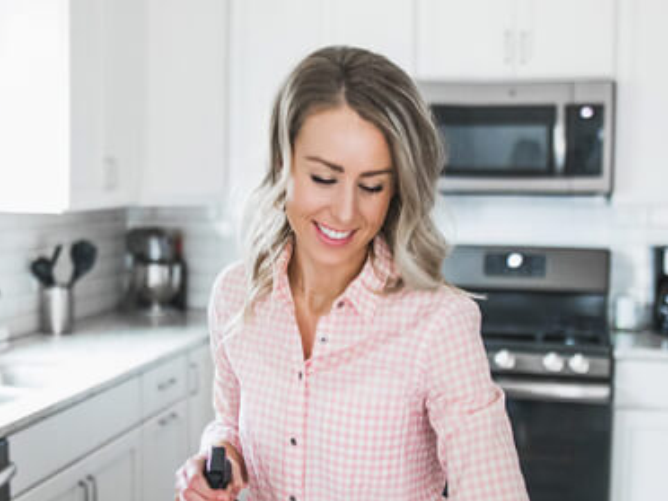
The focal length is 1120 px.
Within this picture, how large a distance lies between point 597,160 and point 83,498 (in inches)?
89.6

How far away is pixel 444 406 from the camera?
4.71ft

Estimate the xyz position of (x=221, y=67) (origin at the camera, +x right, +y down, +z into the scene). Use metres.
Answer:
(-0.45, -0.74, 4.52)

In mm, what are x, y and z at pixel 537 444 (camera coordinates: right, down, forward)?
(718, 692, 4066)

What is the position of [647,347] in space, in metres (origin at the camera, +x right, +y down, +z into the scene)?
(1.10, 0.35, 4.10)

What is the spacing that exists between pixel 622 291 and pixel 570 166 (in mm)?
703

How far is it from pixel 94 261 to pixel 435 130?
2922 mm

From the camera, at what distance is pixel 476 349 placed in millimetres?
1464

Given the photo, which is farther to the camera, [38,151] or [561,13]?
[561,13]

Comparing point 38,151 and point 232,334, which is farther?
point 38,151

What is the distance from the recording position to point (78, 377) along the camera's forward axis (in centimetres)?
317

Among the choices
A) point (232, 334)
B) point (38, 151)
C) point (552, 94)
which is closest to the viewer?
point (232, 334)

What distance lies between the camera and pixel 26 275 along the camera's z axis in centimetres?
395

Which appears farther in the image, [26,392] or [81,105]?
[81,105]

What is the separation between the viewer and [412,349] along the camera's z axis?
1.48 m

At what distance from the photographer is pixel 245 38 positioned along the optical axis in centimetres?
454

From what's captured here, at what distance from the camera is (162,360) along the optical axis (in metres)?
3.67

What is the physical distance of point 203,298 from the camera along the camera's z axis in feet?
16.4

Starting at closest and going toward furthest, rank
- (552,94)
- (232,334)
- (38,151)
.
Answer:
1. (232,334)
2. (38,151)
3. (552,94)

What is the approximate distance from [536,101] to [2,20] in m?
1.95

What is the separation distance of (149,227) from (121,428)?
5.80 feet

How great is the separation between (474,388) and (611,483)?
2.85 metres

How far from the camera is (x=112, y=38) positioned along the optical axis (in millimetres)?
4017
